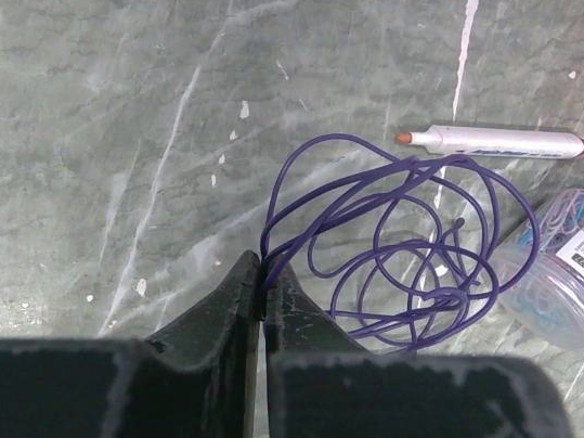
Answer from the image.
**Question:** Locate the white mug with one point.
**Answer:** I can't tell, because I don't see any white mug.

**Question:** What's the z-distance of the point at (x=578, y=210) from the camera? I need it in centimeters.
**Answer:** Approximately 21.7 cm.

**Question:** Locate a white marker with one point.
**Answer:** (x=493, y=140)

